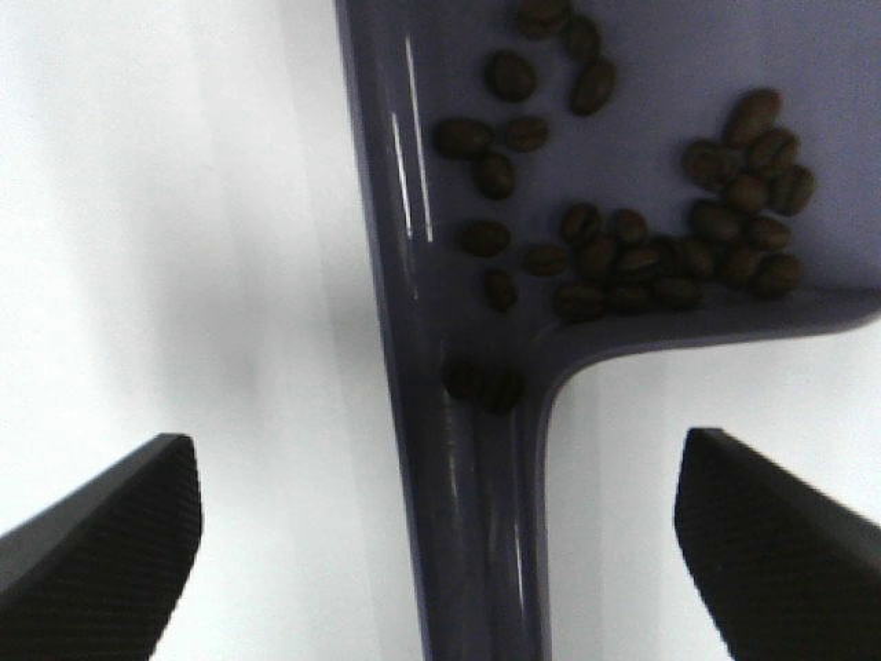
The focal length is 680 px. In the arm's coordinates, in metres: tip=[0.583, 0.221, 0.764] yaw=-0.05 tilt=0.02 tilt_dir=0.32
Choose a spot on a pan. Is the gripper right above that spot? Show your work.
Pan: at (413, 165)
Spot straight below the gripper: (432, 385)
Gap right in the image: about -0.004 m
Gap up in the image: about 0.049 m
Image right, in the arm's axes = (cos(yaw), sin(yaw)) = (cos(-0.05), sin(-0.05)) = (0.999, -0.050)
Image up, in the arm's axes = (-sin(yaw), cos(yaw)) = (0.050, 0.999)
Move = gap right * image right + gap up * image up = -0.004 * (0.999, -0.050) + 0.049 * (0.050, 0.999) = (-0.002, 0.049) m
Goal = tip + move = (0.583, 0.221) + (-0.002, 0.049) = (0.581, 0.270) m
Distance to move = sqrt((-0.002)^2 + 0.049^2) = 0.049 m
Lined up (within 0.02 m)? 0.049 >= 0.02, so no
